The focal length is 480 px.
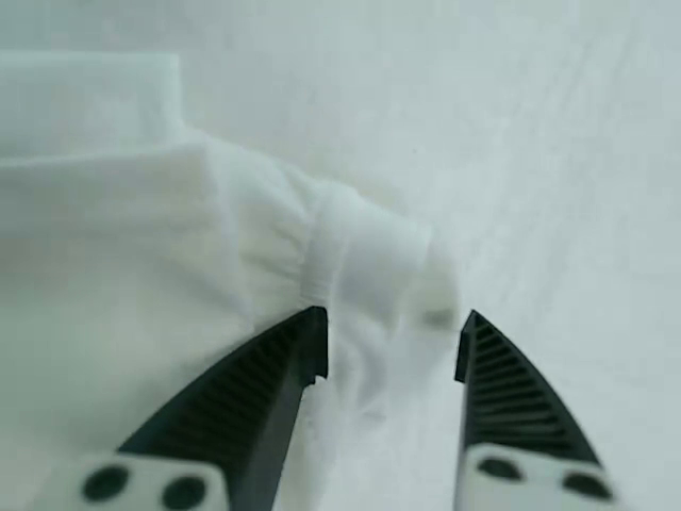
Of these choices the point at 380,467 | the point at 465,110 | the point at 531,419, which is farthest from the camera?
the point at 380,467

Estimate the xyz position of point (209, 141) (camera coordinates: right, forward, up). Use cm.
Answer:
(-3.3, 11.0, 2.6)

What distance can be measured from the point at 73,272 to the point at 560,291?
4.76 inches

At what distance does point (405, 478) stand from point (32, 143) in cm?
12.7

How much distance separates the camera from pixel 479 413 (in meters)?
0.091

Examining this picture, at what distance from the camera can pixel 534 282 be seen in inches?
4.84

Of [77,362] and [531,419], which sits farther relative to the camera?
[77,362]

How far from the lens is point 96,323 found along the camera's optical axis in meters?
0.122

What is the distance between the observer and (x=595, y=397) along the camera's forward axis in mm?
130

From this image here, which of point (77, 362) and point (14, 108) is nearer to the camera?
point (14, 108)

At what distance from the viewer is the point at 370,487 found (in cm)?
13.9

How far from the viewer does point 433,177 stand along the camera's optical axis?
0.116 metres

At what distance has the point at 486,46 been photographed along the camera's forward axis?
109 millimetres

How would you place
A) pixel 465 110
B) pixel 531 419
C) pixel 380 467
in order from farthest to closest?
pixel 380 467 → pixel 465 110 → pixel 531 419

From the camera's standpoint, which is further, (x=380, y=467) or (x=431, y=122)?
(x=380, y=467)

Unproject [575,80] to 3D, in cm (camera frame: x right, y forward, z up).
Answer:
(5.2, 11.2, 4.1)

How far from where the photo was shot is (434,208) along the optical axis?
0.387ft

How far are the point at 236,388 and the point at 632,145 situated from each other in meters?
0.108

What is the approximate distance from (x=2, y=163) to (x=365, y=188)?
80 mm

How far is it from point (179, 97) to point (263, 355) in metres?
0.061

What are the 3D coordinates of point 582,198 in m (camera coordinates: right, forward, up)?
(0.057, 0.119, 0.014)

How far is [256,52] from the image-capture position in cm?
10.6

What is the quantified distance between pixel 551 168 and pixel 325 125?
0.056 m
